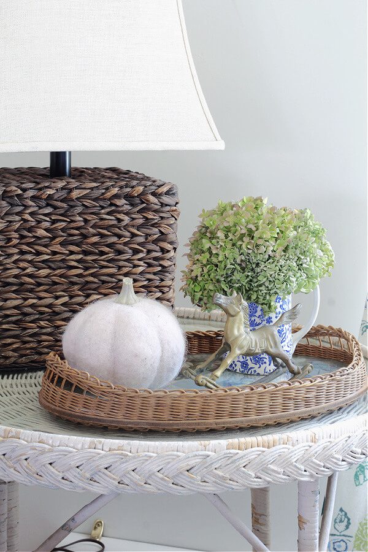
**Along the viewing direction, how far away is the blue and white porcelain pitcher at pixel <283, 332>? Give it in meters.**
1.385 m

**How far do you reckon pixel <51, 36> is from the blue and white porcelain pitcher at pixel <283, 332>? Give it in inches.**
20.5 in

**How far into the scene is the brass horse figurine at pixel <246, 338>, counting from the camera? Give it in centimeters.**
131.6 cm

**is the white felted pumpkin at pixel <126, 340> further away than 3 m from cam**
no

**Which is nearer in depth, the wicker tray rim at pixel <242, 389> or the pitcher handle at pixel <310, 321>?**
the wicker tray rim

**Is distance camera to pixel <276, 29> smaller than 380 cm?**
yes

